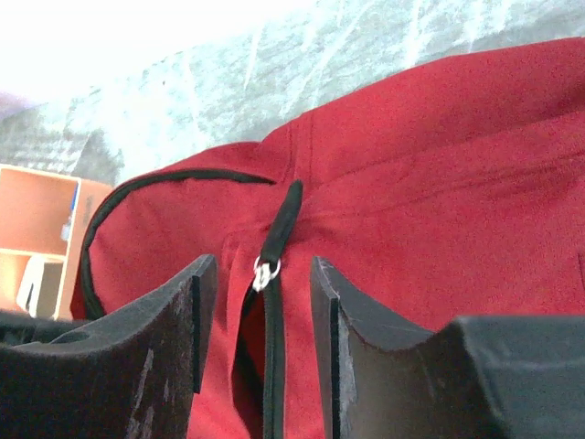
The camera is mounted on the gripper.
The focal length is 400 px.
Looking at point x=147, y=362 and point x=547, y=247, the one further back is point x=547, y=247.
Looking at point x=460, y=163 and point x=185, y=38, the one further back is point x=185, y=38.
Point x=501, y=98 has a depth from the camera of eight inches.
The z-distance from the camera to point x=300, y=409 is eight inches.
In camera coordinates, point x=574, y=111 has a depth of seven inches.
